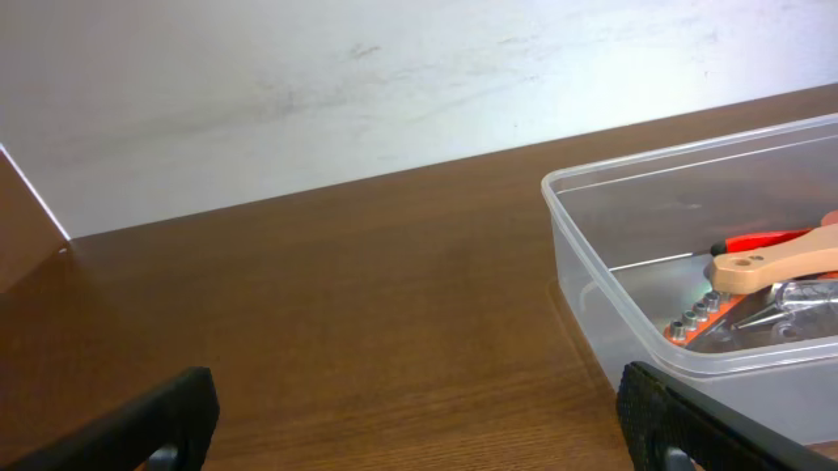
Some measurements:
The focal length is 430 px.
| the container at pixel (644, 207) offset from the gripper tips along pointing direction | 9in |
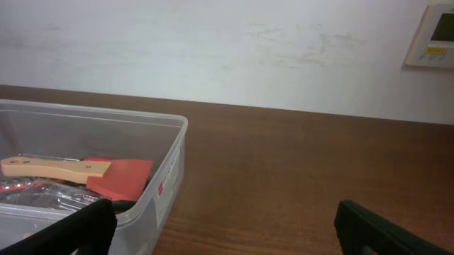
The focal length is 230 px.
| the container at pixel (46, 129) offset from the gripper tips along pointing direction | 10in |
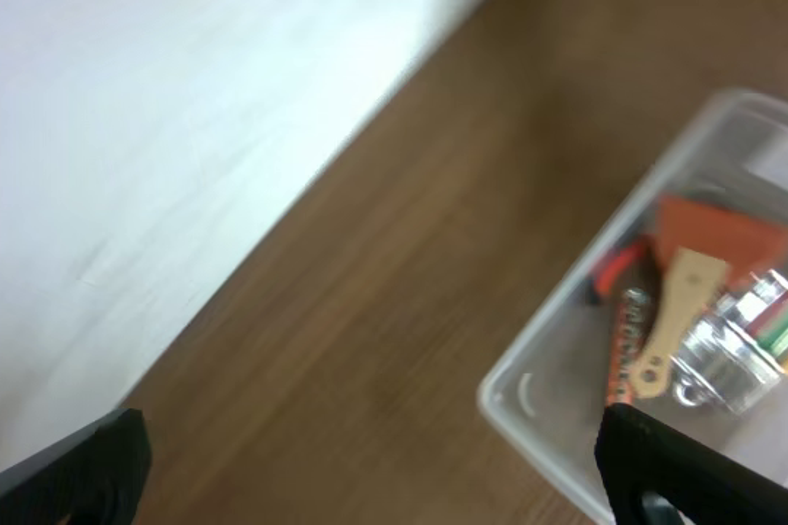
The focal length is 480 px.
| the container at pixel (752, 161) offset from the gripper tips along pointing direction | 12in |
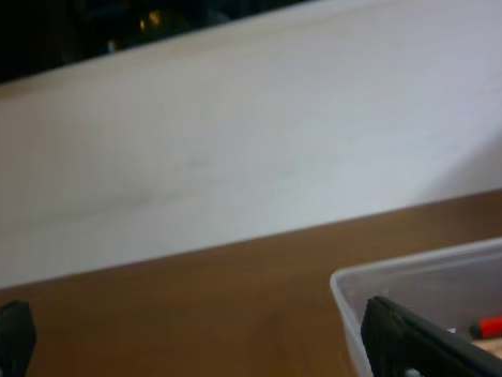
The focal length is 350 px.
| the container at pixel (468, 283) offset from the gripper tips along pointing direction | 8in |
